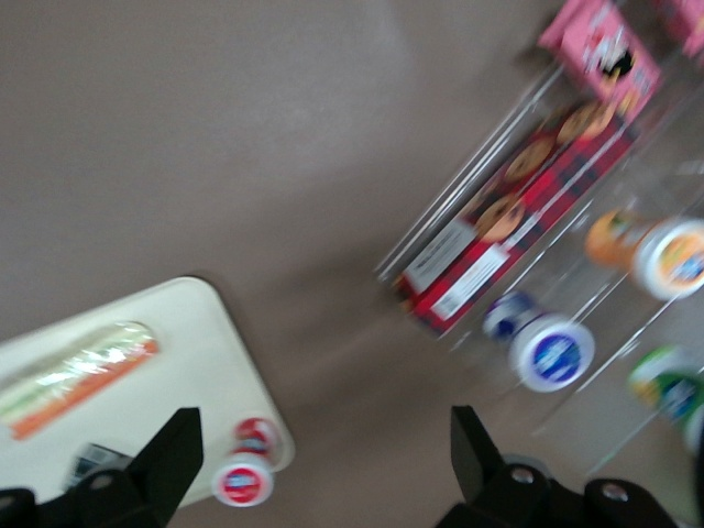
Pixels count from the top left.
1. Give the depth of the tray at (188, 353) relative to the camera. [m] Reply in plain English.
Close to 0.477 m.
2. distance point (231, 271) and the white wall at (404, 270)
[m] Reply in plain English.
This image doesn't seem to have a white wall in it.
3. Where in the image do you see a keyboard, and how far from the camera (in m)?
There isn't a keyboard in this view.
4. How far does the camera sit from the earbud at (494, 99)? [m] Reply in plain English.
This photo doesn't show any earbud.
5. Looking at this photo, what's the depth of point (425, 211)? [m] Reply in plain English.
Looks like 0.456 m.
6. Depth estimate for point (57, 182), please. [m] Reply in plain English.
0.425 m.
